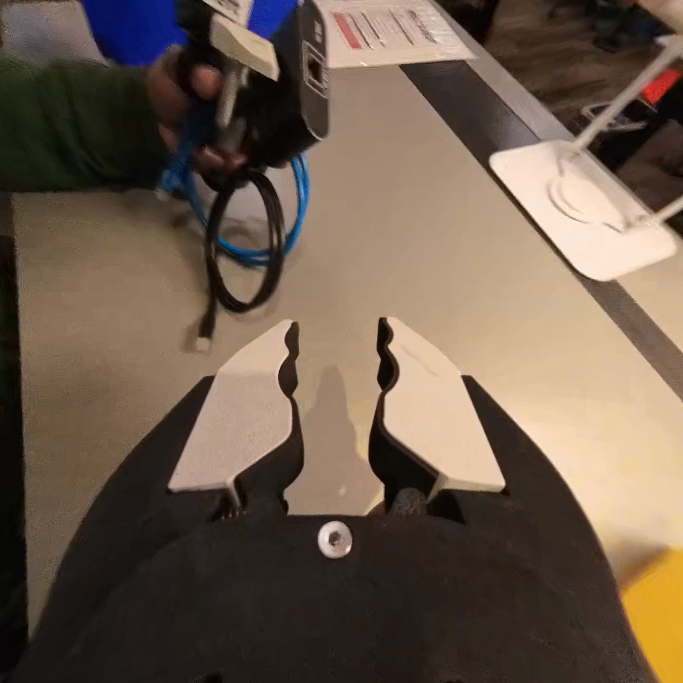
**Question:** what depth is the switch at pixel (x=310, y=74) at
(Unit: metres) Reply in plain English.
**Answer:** Roughly 0.173 metres.

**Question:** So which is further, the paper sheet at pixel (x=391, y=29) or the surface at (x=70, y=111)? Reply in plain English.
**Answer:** Farther: the paper sheet at pixel (x=391, y=29)

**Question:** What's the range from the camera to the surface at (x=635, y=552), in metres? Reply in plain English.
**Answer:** Roughly 0.233 metres.

